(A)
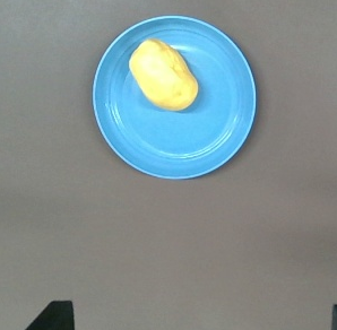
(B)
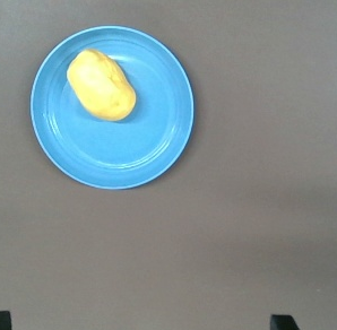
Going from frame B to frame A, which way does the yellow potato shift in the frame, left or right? right
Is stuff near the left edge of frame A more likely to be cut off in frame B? yes
